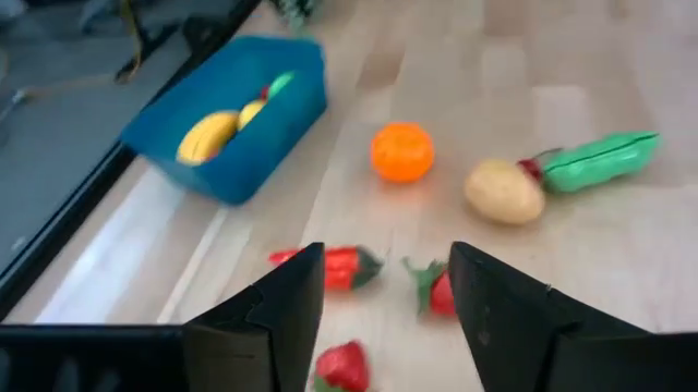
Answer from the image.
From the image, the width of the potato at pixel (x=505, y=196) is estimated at 0.055 metres.
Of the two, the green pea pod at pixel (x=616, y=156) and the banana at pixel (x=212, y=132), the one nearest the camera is the green pea pod.
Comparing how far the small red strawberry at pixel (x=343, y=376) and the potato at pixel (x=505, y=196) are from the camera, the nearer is the small red strawberry.
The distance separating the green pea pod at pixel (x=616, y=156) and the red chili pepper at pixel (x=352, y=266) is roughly 0.207 metres.
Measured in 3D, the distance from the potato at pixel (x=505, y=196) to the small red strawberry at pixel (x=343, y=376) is 0.158 metres.
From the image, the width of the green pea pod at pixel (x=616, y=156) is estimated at 0.030 metres.
